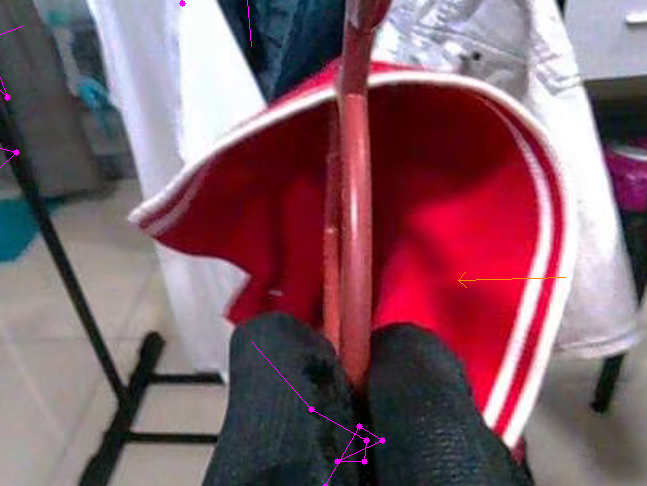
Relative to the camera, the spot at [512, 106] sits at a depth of 11.4 centimeters.
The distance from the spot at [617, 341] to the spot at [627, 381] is 59.7 centimeters.
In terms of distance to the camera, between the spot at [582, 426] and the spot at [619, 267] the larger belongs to the spot at [582, 426].
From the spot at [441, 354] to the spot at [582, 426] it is 102.0 centimeters.
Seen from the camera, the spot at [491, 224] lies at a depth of 12.4 centimeters.
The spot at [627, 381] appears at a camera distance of 105.3 centimeters.
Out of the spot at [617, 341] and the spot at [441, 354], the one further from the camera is the spot at [617, 341].
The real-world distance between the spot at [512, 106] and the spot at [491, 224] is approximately 2.2 centimeters.
